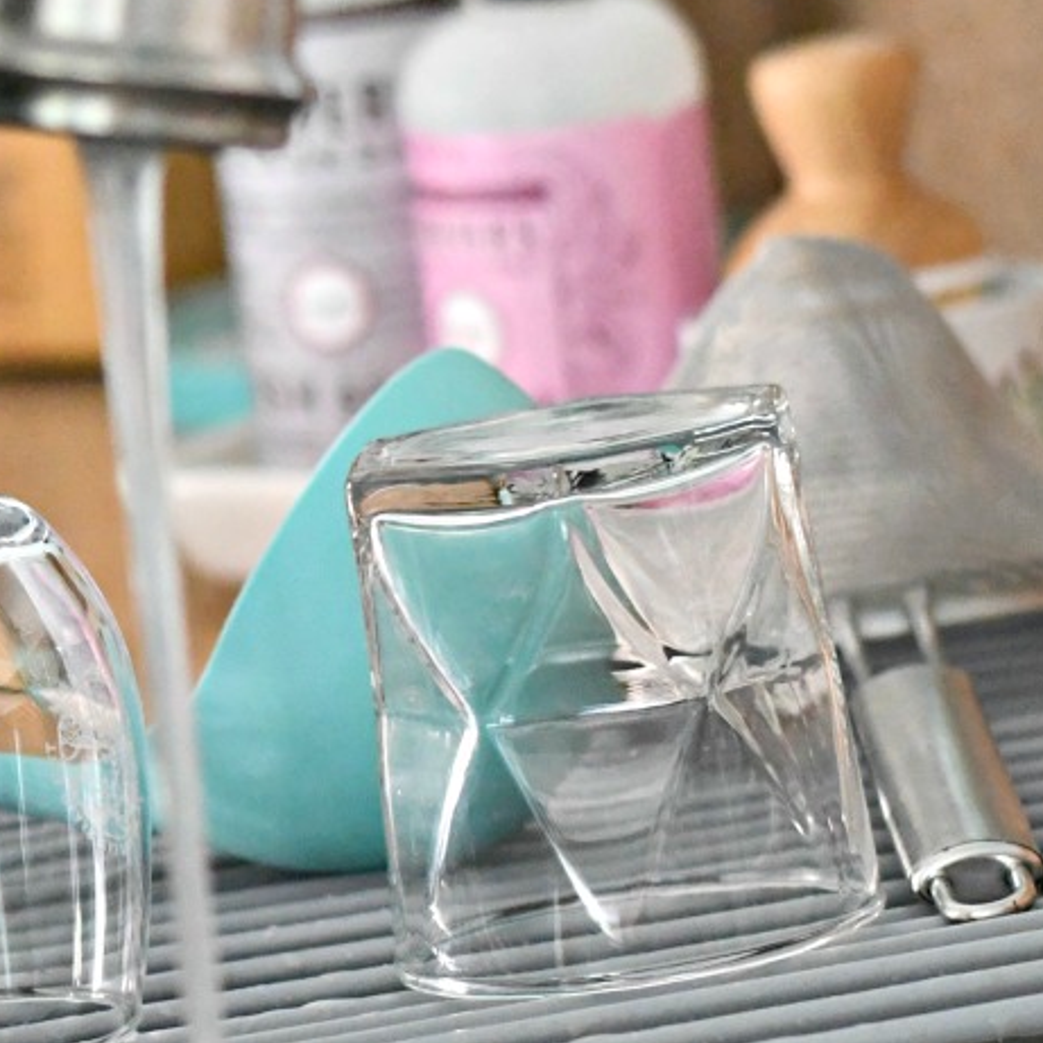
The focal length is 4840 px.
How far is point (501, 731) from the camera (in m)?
0.795
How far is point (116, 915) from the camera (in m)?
0.791
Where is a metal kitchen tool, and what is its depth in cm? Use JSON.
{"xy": [915, 535], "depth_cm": 88.5}
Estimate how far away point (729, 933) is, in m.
0.784
